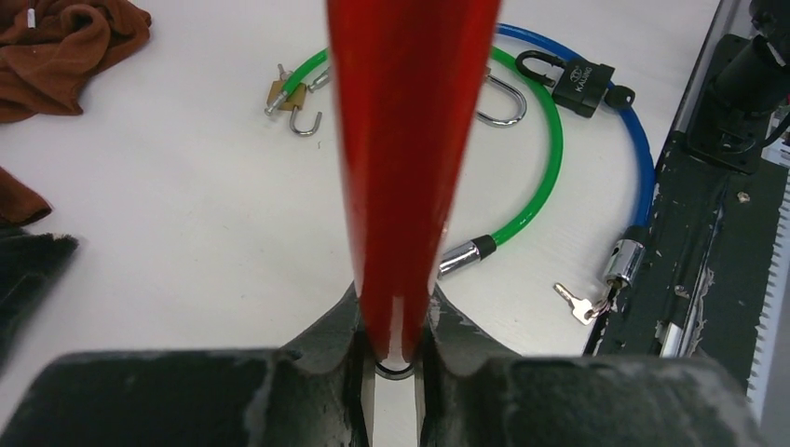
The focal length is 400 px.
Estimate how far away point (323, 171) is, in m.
0.400
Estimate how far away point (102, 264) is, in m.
0.355
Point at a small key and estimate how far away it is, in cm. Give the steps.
Location: (585, 312)
Edge pixels: (556, 283), (593, 319)
Apparent size = sqrt((593 - 556)**2 + (319 - 283)**2) = 52 px
Real size ~ 4.2 cm
Depth = focal length * real size / apparent size = 400 * 4.2 / 52 = 32.3 cm
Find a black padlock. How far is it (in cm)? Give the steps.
Location: (582, 88)
Edge pixels: (517, 69), (633, 101)
Apparent size = sqrt((633 - 517)**2 + (101 - 69)**2) = 120 px
Real size ~ 12.6 cm
Depth = focal length * real size / apparent size = 400 * 12.6 / 120 = 42.0 cm
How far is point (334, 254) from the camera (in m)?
0.363
